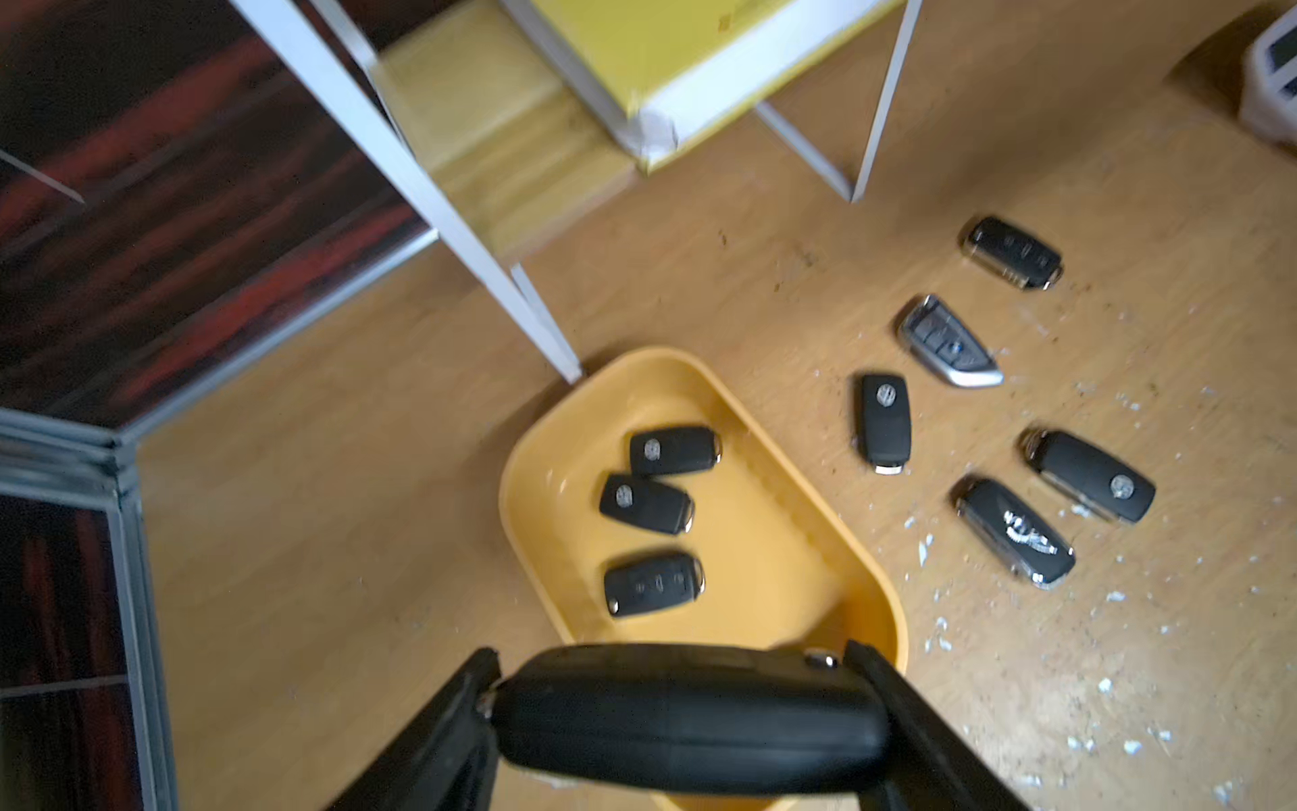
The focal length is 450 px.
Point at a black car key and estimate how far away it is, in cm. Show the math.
Location: (1110, 488)
Opposite edges: (1073, 497), (1101, 450)
Span in pixels = √((1101 - 1073)² + (497 - 450)²) = 55 px
Actual span ≈ 3.4 cm
Distance from the camera = focal length × actual span / span in pixels = 450 × 3.4 / 55 = 27.8 cm
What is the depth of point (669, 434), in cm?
33.7
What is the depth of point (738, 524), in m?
0.33
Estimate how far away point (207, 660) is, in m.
0.36
